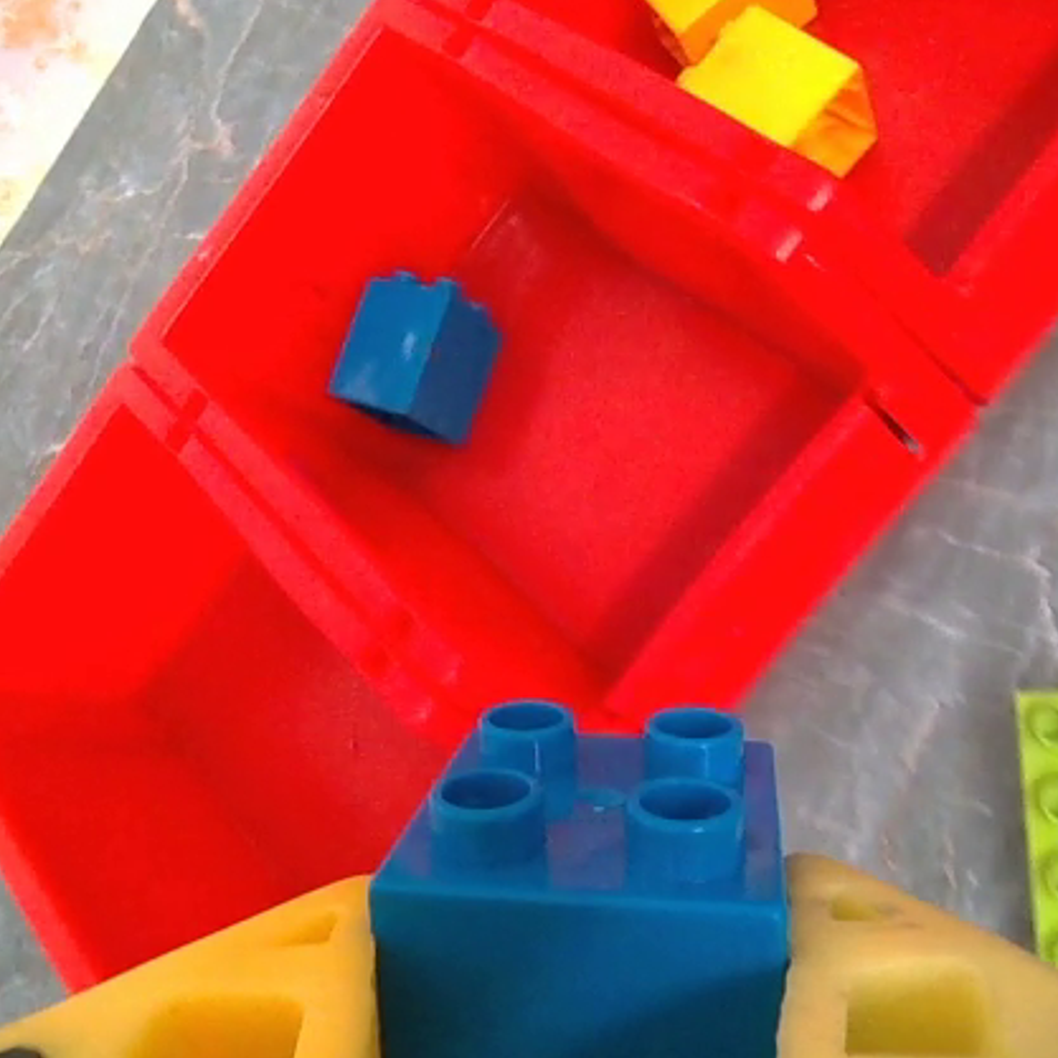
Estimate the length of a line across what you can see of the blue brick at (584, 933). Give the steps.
Actual size ≈ 3.0 cm
Opposite edges: (374, 933), (787, 933)
Size in the image = 787 - 374 = 413 px
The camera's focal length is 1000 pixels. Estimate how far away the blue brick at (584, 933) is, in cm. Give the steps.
Distance = focal length * actual size / size in the image = 1000 * 3.0 / 413 = 7.3 cm
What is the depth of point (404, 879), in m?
0.074
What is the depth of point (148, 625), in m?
0.327
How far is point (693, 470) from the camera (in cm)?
27.9
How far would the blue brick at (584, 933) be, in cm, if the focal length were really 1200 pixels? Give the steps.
Distance = focal length * actual size / size in the image = 1200 * 3.0 / 413 = 8.7 cm
